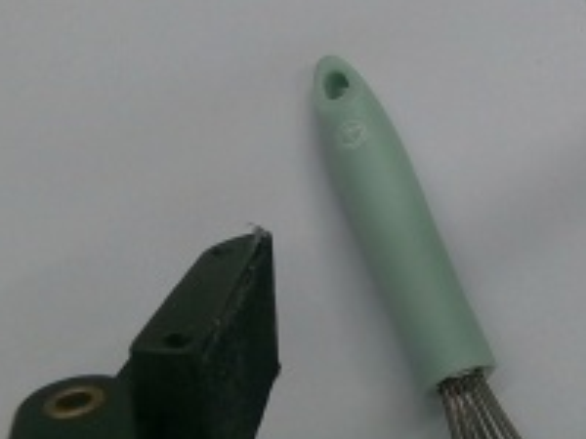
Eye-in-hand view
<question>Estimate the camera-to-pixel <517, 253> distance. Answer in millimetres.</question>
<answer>about 203 mm</answer>
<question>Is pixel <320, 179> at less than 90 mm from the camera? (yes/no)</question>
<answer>no</answer>
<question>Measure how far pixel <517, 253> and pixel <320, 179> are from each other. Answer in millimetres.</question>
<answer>about 72 mm</answer>
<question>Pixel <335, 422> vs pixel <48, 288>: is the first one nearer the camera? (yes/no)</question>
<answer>yes</answer>
